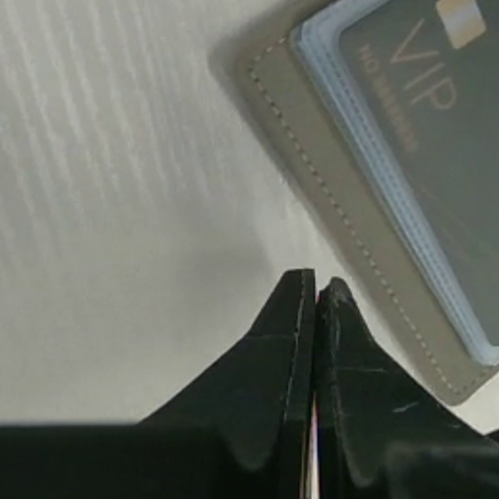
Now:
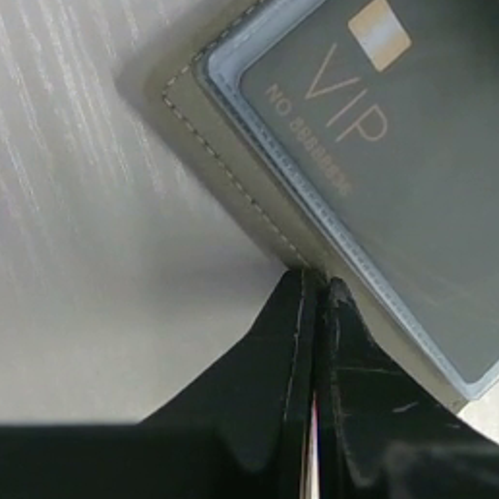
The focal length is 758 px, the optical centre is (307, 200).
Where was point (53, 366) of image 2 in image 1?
[133, 309]
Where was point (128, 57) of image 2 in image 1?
[216, 38]
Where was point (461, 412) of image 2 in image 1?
[484, 381]
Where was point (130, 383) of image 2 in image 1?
[197, 330]
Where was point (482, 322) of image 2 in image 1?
out of view
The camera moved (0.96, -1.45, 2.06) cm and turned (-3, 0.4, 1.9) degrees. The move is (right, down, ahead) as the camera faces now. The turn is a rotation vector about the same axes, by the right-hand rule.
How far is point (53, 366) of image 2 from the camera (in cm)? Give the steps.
Same point in image 1: (133, 309)
Lens distortion: small
With the camera's turn undone = (133, 309) rotated by (3, -0.4, -1.9) degrees = (132, 275)
Disparity in y = 275 - 366 = -91 px
Pixels from centre = 275 - 200 = 75 px
Depth = (focal length * move down - pixels from centre * move ahead) / disparity = (758 * (-1.45) - 75 * 2.06) / (-91) = (-1099.1 - 154.5) / (-91) = -1253.6 / (-91) = 13.8 cm
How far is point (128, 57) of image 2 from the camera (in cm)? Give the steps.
Same point in image 1: (216, 38)
Lens distortion: small
With the camera's turn undone = (216, 38) rotated by (3, -0.4, -1.9) degrees = (203, -1)
Disparity in x = 203 - 128 = 75 px
Pixels from centre = 203 - 307 = -104 px
Depth = (focal length * move right - pixels from centre * move ahead) / disparity = (758 * 0.96 - (-104) * 2.06) / 75 = (727.68 - (-214.24)) / 75 = 941.92 / 75 = 12.6 cm
